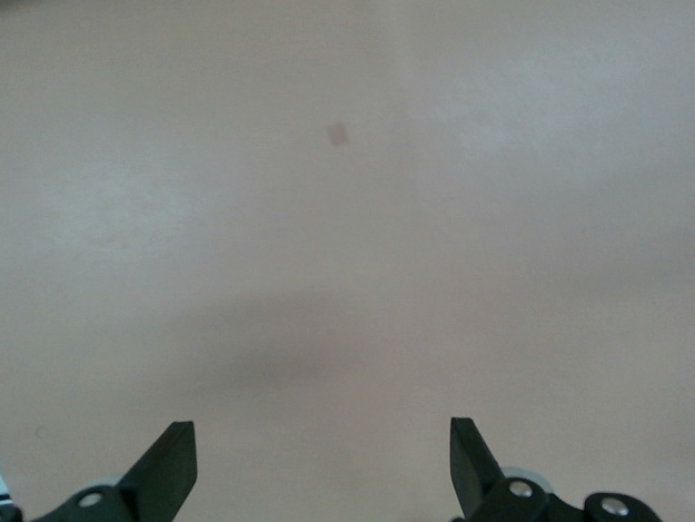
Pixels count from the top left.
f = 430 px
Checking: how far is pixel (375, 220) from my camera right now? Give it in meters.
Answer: Around 0.613 meters.
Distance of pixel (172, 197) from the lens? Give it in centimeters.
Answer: Roughly 62.8 centimeters.
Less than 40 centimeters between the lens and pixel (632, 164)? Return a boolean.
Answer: False
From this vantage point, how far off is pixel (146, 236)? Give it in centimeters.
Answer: About 64.1 centimeters.
